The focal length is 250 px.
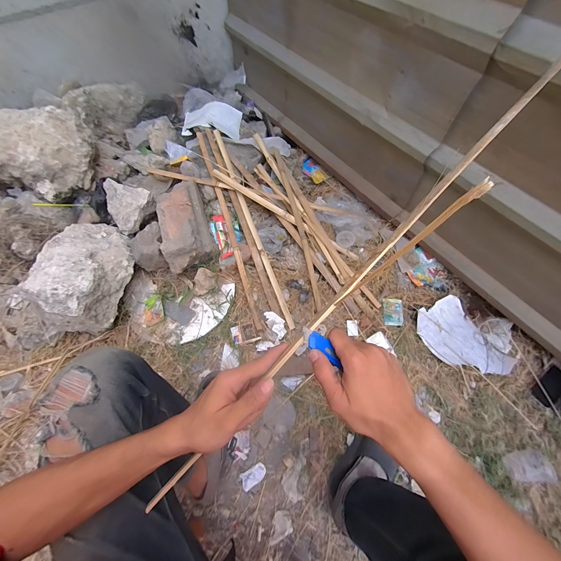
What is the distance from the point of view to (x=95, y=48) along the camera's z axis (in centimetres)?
101.4

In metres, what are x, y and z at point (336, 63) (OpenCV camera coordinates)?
(0.187, -0.726, 0.842)

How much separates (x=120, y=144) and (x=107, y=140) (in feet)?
0.194

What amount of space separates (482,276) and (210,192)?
102.8cm

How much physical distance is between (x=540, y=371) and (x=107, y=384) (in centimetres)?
113.6

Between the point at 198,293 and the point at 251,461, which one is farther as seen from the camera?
the point at 198,293

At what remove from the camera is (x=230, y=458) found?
71.0 centimetres

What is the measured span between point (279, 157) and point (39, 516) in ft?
3.760

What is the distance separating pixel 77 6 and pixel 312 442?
1.706m

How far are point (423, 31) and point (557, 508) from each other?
1.202 m

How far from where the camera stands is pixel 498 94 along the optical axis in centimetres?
56.6

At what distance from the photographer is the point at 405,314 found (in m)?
0.866

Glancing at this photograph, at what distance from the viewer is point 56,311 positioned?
0.660m

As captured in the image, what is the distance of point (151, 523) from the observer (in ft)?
1.163

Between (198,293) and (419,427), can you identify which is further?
(198,293)

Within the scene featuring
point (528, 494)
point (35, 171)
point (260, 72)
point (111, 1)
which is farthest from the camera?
point (260, 72)

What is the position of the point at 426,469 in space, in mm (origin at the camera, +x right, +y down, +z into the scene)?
(139, 179, 239)

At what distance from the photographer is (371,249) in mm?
969

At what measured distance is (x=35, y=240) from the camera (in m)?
0.861

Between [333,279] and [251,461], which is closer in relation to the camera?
[251,461]

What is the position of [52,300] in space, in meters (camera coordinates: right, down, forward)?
(-0.601, 0.053, 0.664)

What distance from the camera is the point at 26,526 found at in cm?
25.9

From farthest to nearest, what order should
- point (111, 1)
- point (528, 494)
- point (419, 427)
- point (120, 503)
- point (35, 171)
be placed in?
1. point (111, 1)
2. point (35, 171)
3. point (528, 494)
4. point (120, 503)
5. point (419, 427)
